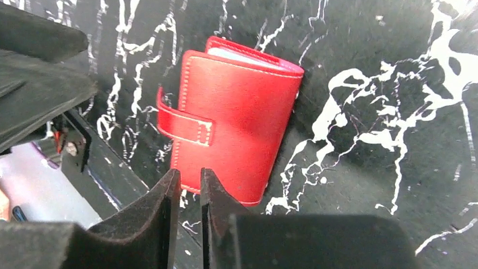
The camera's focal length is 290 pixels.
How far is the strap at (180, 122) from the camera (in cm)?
20.4
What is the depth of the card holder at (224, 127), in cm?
20.9
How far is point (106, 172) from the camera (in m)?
0.381
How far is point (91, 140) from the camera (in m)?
0.383
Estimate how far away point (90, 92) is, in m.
0.160
